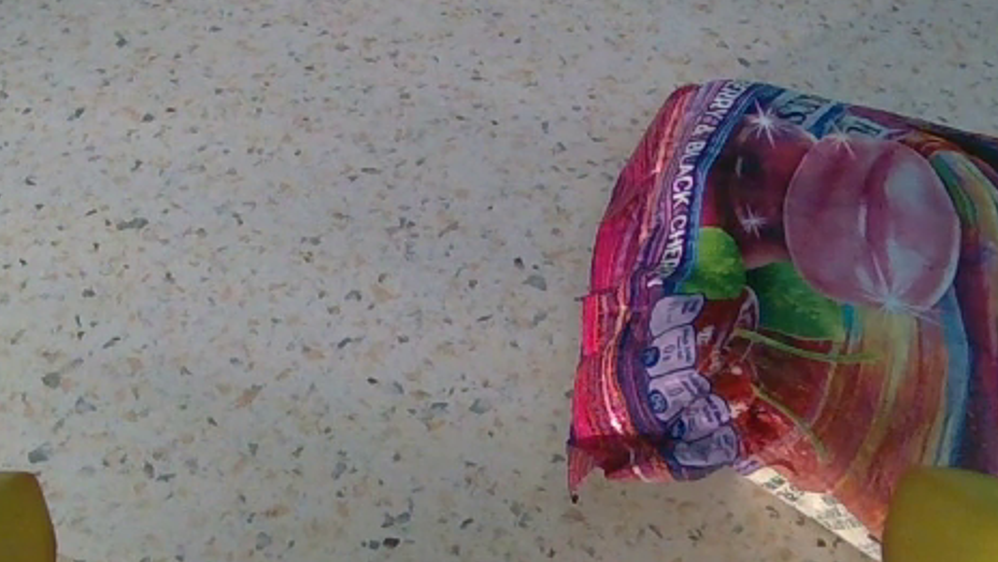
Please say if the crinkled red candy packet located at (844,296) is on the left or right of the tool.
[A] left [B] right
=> [B] right
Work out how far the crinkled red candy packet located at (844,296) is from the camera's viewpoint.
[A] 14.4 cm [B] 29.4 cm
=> [A] 14.4 cm
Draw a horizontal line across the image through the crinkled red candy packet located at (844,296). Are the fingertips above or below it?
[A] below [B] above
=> [A] below
